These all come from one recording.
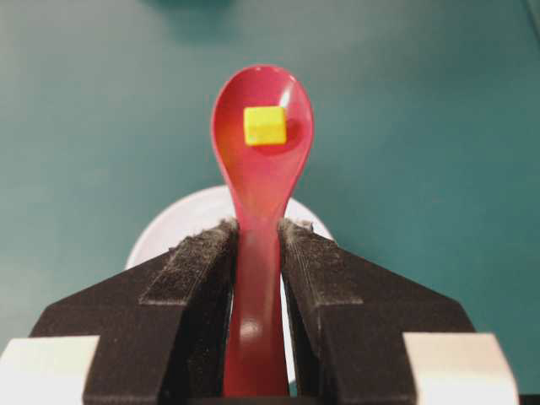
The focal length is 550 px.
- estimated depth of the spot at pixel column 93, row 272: 46.3 centimetres.
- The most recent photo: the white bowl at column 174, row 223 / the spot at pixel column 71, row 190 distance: 14.3 centimetres.
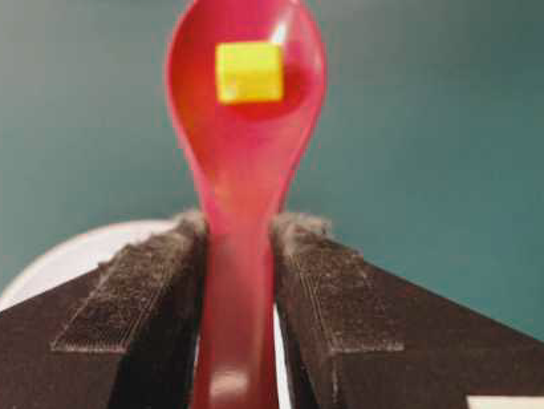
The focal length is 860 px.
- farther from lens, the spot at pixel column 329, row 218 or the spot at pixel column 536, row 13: The spot at pixel column 536, row 13.
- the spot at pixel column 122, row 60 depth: 55.4 centimetres.
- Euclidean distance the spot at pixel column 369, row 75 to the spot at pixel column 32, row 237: 23.7 centimetres.
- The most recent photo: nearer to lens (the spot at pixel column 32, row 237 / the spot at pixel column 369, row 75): The spot at pixel column 32, row 237.
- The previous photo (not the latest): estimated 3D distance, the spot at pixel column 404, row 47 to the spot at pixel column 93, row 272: 38.1 centimetres.
